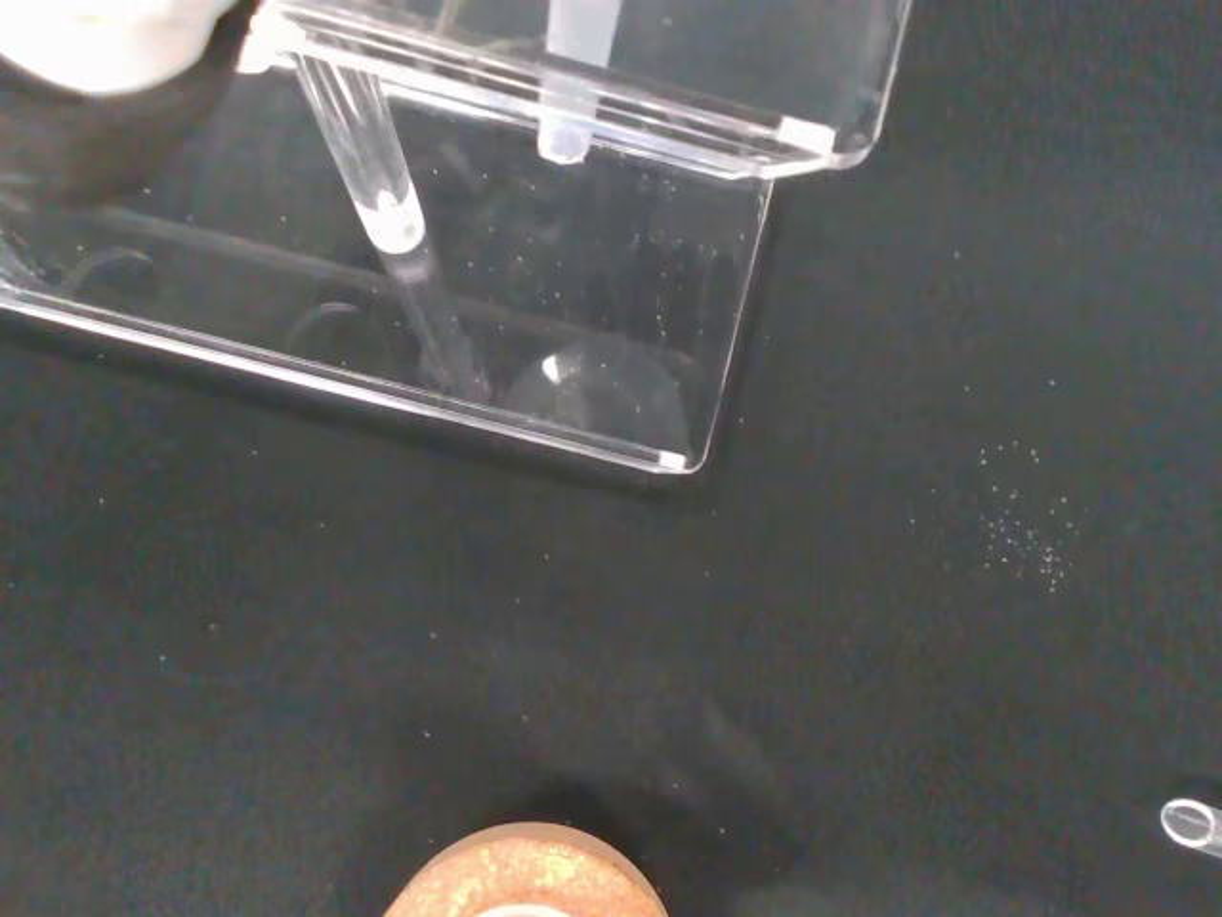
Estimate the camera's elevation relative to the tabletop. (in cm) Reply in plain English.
It's 31.5 centimetres up.

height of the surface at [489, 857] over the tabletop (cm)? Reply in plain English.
Its height is 2.7 centimetres.

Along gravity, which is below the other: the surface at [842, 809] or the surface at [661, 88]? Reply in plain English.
The surface at [842, 809] is lower.

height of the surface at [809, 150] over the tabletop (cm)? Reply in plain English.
Its height is 17.6 centimetres.

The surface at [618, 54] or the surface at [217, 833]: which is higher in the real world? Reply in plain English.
It's the surface at [618, 54].

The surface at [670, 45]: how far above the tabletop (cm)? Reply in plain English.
Its height is 17.5 centimetres.

